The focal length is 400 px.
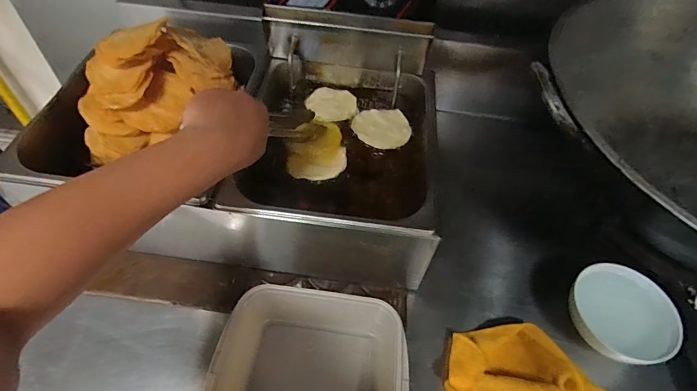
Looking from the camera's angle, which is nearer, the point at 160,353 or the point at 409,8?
the point at 160,353

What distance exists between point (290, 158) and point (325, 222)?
0.148 meters

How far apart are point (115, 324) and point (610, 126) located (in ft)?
2.864

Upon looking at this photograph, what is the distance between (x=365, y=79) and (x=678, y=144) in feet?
1.865

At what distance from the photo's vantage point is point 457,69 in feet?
2.557

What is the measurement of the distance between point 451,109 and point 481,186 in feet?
0.543

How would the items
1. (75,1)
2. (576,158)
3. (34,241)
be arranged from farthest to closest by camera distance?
(75,1) > (576,158) > (34,241)

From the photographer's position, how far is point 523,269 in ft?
2.329

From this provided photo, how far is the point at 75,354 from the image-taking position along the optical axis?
50.4cm

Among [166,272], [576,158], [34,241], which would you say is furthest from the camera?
[576,158]

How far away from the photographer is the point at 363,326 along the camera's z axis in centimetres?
50.8

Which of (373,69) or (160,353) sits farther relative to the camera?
(373,69)

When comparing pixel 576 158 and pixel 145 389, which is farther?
pixel 576 158

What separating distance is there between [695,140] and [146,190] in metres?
0.861

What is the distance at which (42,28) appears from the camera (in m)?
1.222

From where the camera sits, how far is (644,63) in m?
0.678

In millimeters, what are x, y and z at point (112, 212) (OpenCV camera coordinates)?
(-157, 11, 264)

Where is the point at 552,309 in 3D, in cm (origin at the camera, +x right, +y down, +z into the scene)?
(33.9, 19.0, 65.9)

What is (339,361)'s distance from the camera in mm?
500

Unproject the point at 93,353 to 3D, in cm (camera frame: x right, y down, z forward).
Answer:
(-32.4, 20.1, 50.3)

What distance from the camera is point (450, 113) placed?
2.624ft

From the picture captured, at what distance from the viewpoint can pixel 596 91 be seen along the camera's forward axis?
2.317 ft

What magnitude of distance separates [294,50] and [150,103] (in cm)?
23.4
